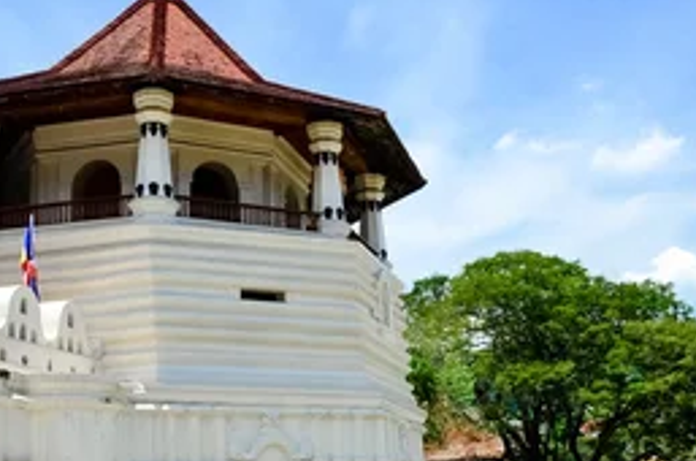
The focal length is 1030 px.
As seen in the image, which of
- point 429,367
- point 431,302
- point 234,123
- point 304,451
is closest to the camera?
point 304,451

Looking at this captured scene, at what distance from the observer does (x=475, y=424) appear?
38.5 m

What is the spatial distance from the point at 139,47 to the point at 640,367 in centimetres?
2473

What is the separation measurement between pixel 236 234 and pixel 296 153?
12.4 feet

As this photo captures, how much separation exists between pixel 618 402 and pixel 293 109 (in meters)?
23.7

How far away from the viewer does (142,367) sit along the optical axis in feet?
49.7

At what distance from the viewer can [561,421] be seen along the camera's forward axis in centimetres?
4036

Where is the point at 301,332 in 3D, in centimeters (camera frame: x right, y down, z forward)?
(-72, 161, 1625)

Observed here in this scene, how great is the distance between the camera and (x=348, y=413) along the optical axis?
15.8m

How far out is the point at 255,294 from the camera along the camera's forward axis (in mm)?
16751

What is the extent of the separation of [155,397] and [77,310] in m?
1.70

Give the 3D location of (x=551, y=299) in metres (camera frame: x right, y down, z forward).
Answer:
(7.30, 2.49, 36.52)

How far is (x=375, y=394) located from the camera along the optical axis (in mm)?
16461

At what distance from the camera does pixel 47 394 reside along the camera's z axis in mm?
12264

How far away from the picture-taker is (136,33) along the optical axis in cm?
1890

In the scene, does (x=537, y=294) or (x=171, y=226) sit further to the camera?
(x=537, y=294)

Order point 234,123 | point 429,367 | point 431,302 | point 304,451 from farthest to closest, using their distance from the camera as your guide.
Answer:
1. point 431,302
2. point 429,367
3. point 234,123
4. point 304,451

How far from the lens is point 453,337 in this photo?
37.5m

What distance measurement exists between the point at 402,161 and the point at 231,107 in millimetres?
4376

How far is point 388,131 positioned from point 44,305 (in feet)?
21.9

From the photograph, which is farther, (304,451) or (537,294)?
(537,294)

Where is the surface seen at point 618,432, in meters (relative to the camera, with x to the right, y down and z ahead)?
(10.16, 7.57, 37.84)

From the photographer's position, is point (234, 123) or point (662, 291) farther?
point (662, 291)
